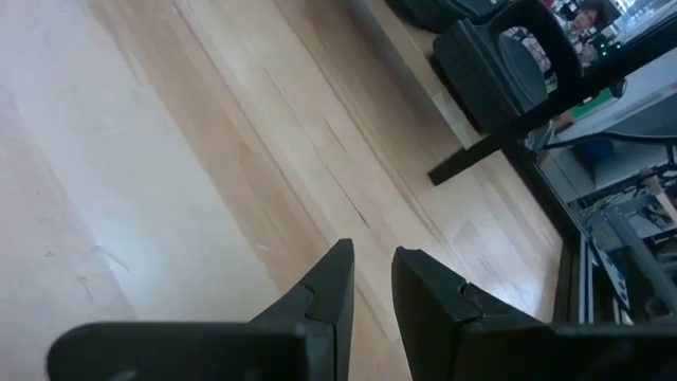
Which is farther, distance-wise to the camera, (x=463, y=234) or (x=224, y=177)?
(x=463, y=234)

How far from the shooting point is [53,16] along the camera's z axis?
0.400 feet

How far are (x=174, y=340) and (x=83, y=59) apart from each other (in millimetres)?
130

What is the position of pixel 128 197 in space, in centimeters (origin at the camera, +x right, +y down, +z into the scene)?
(-6.8, 0.1, 11.0)

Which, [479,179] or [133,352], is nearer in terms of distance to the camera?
[133,352]

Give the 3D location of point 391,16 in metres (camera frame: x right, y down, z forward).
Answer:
(0.034, -0.115, 0.221)

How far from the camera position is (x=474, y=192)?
0.977 ft

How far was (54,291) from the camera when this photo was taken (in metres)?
0.09

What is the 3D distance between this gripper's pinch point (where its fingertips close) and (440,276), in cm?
3.4

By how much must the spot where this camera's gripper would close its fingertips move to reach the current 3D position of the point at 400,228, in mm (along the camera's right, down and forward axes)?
(25, 2, 92)

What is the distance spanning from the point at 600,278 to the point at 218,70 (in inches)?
15.48

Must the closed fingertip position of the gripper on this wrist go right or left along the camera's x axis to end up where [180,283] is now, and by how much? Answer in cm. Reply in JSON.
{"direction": "left", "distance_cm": 6.1}

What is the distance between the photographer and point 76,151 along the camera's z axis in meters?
0.11

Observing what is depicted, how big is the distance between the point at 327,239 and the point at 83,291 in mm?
93

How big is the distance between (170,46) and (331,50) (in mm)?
126

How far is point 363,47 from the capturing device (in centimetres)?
28.8

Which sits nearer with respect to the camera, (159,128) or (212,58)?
(159,128)

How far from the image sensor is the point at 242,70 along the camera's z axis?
0.575 ft

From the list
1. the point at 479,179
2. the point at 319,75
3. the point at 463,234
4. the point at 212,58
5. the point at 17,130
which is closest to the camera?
the point at 17,130

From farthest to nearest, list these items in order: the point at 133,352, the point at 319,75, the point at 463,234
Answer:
1. the point at 463,234
2. the point at 319,75
3. the point at 133,352

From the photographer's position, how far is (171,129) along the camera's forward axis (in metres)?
0.13

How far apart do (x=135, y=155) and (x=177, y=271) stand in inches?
1.71

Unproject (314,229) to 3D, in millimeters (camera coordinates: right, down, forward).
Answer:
(-11, 16, 157)

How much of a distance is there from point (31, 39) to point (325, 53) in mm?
165

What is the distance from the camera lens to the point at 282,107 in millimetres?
183

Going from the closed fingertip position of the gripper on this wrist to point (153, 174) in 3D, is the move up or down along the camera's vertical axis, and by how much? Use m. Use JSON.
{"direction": "up", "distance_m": 0.025}

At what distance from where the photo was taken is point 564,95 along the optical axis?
187 mm
